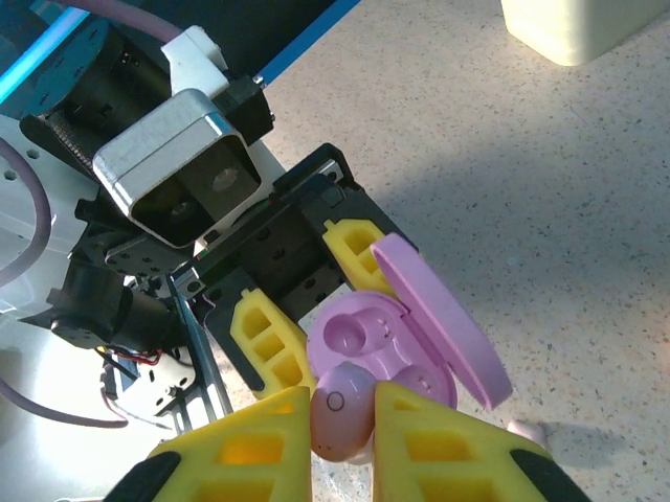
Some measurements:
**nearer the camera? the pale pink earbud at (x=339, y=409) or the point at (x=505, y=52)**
the pale pink earbud at (x=339, y=409)

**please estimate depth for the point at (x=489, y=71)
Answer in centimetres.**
42.4 centimetres

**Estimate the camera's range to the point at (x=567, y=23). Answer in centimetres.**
34.4 centimetres

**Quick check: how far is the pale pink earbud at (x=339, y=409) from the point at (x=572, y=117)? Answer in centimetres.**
37.4 centimetres

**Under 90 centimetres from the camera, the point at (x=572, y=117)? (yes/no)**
yes

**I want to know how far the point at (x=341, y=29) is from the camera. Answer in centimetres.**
58.6 centimetres

